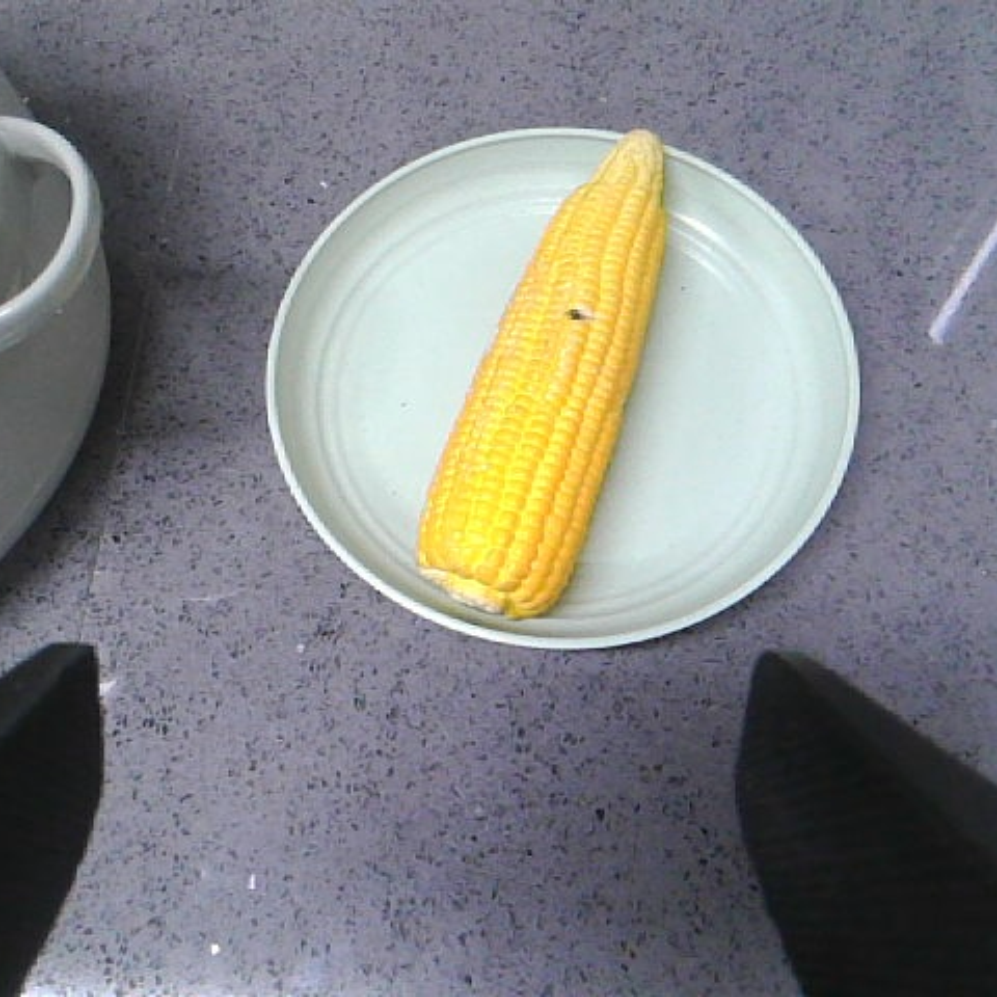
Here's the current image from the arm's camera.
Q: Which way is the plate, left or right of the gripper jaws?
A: right
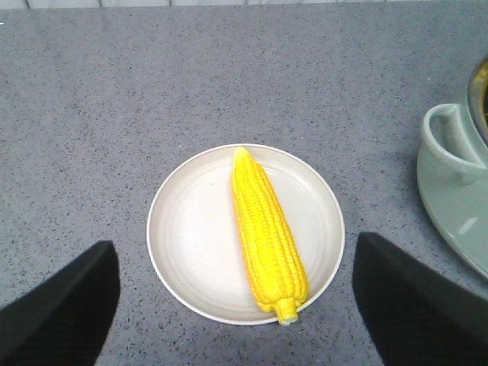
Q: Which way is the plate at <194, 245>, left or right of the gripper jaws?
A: left
